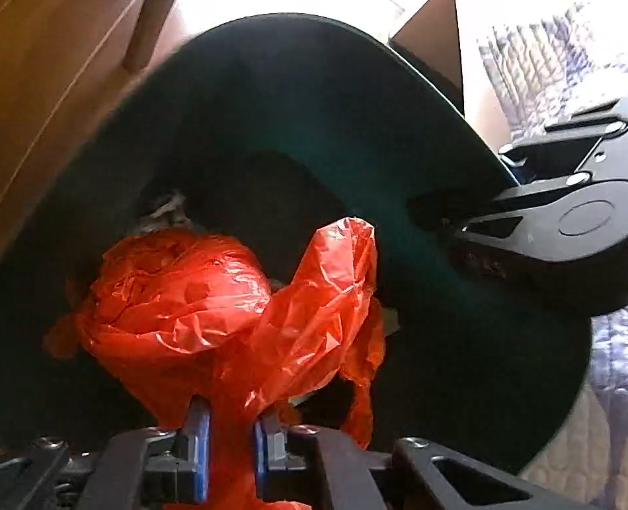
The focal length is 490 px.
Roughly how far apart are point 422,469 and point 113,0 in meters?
0.712

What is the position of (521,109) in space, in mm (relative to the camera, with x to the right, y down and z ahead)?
(181, -125, 385)

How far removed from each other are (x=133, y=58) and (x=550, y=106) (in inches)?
18.89

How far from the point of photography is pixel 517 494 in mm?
74

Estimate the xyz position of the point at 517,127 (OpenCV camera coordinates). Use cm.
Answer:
(17.6, -11.0, 38.7)

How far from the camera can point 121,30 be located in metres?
0.581

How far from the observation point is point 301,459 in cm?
10.0

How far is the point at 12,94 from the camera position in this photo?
1.564 feet

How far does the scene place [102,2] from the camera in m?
0.580

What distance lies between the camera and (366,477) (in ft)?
0.264

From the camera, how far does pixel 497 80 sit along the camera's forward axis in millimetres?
400

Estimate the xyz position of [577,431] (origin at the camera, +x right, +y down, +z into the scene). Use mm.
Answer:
(174, 107, 269)

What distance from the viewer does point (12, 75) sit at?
483mm

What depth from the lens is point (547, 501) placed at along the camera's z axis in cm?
6.9
